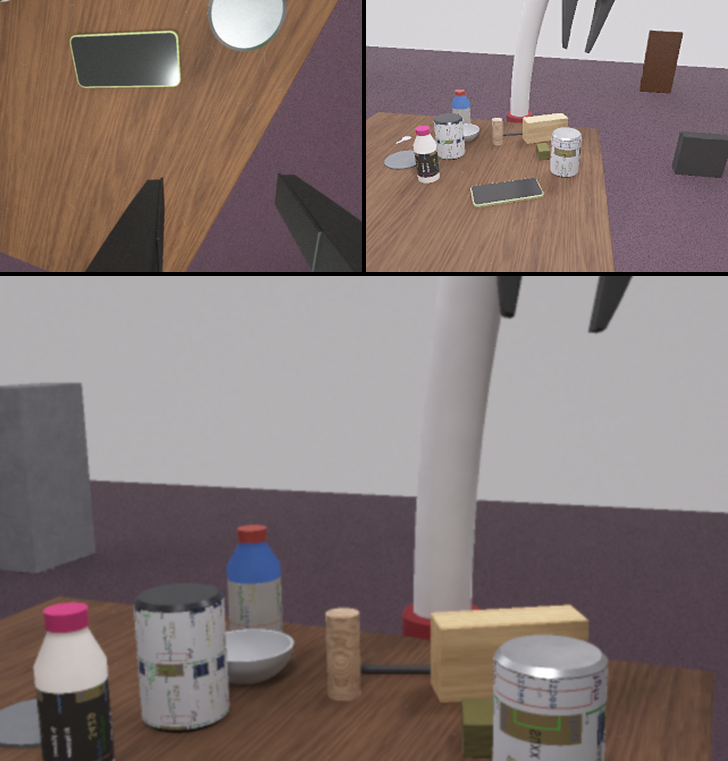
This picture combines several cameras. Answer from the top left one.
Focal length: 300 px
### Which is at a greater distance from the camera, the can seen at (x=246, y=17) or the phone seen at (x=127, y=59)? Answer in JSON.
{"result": "phone"}

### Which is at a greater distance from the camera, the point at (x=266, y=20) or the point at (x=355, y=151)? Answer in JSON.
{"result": "point at (x=355, y=151)"}

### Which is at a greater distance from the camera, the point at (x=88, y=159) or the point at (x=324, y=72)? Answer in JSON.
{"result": "point at (x=324, y=72)"}

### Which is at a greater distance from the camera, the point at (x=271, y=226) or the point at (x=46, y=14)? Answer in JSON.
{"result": "point at (x=271, y=226)"}

